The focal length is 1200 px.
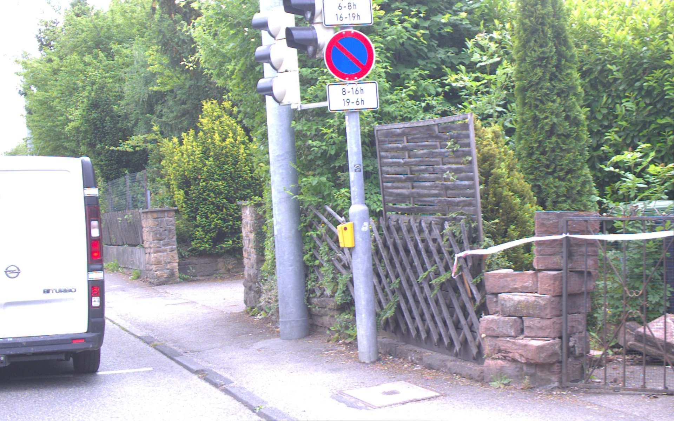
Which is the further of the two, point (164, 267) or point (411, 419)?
point (164, 267)

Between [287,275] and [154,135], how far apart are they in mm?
15366

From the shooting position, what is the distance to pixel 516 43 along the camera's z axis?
12194 mm

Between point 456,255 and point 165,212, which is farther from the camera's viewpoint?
point 165,212

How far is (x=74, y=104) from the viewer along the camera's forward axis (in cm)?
2886

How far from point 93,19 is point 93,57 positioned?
1.34 meters

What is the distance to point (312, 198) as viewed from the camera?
1123 centimetres

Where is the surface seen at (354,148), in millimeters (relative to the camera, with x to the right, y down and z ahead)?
(179, -532, 11214)

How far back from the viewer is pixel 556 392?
26.0ft

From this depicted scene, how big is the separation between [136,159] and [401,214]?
17925 mm

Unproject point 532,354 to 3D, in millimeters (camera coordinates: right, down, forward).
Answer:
(1299, 973, 7920)

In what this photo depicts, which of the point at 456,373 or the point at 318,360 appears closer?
the point at 456,373

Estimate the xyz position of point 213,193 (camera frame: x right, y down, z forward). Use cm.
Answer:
(-209, -23, 2068)

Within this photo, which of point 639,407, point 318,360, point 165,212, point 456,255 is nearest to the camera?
point 639,407

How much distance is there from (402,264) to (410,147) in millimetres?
985

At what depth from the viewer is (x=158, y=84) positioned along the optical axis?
83.6 ft

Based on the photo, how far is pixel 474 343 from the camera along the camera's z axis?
8788mm

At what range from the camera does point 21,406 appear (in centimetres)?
903

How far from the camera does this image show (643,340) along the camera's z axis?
916 centimetres

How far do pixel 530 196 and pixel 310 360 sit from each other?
8.00 ft

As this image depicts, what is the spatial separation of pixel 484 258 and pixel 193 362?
11.7 feet

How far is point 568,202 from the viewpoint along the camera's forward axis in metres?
9.90

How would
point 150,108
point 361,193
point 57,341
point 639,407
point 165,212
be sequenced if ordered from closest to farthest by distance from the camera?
1. point 639,407
2. point 57,341
3. point 361,193
4. point 165,212
5. point 150,108
